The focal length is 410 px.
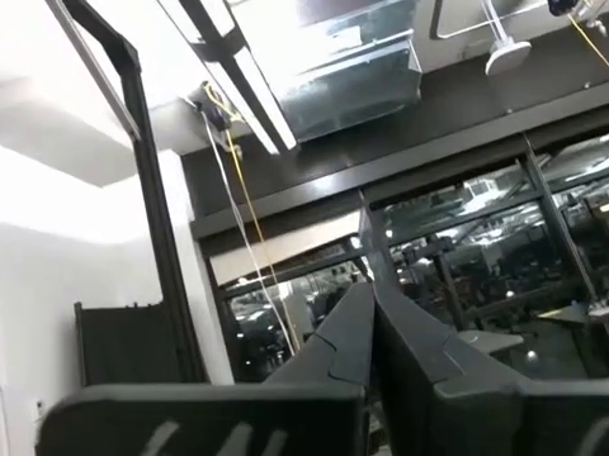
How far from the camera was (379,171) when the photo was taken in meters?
3.664

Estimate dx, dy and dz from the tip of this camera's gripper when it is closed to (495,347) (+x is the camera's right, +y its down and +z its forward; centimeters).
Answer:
(50.9, 31.2, 98.7)

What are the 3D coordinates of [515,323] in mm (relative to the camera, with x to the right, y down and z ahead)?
(1854, 839, 3464)

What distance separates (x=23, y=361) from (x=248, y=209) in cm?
200.1

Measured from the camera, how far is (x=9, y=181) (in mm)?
3283

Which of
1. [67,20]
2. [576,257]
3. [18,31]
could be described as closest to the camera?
[67,20]

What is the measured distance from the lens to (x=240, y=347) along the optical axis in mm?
3982

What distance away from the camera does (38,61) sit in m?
2.884

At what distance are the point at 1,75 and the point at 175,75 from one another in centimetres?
111.5

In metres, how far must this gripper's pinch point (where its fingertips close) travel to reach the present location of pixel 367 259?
3.760

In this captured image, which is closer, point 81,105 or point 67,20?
point 67,20

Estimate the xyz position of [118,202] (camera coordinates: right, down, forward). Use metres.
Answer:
(-1.720, -0.243, 3.959)

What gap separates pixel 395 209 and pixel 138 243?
240.4 centimetres

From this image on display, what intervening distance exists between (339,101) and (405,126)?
34.27 inches

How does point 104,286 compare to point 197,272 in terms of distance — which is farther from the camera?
point 197,272

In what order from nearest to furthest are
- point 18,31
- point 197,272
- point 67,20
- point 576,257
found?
point 67,20, point 18,31, point 576,257, point 197,272

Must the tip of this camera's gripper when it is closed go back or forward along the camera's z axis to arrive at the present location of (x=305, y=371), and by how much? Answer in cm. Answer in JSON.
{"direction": "back", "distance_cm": 4.7}

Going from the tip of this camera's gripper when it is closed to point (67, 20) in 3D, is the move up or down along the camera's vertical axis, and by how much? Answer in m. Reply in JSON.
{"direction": "up", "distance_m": 0.394}

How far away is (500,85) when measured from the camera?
362.0 centimetres

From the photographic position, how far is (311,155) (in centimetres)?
383.5

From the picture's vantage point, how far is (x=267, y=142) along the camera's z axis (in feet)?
8.659

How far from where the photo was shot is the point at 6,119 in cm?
311.3

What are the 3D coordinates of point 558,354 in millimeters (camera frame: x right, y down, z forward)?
(2155, 1069, 3308)

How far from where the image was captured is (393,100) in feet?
10.825

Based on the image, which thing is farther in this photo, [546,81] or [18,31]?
[546,81]

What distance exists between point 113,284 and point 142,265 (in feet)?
0.999

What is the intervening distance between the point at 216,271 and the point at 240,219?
630 millimetres
